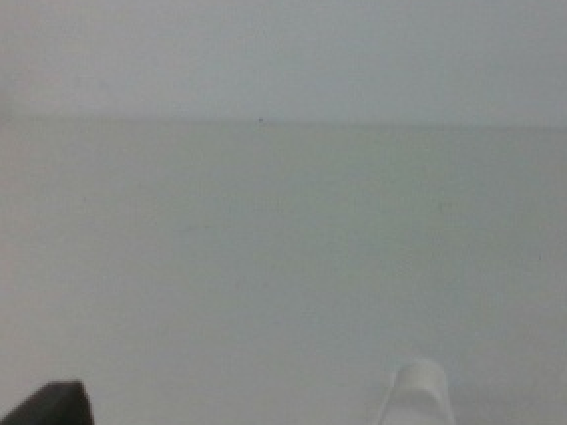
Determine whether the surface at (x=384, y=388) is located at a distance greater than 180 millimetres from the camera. Yep.
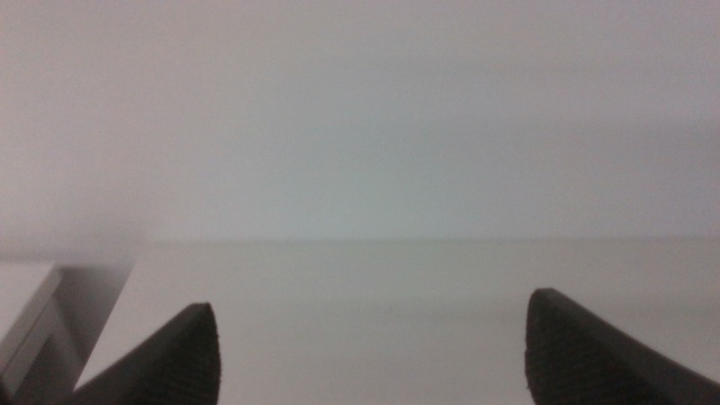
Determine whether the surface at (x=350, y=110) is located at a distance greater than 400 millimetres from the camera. Yep.
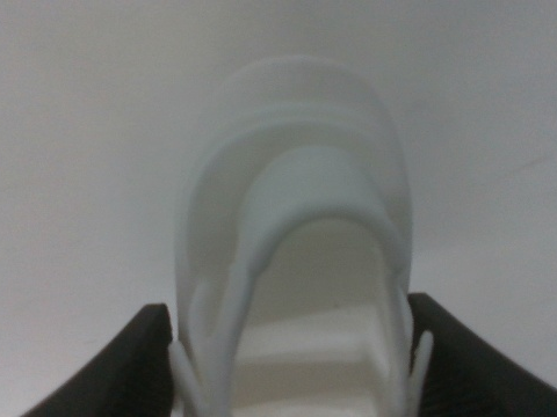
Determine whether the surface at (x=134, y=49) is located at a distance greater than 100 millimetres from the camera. Yep.
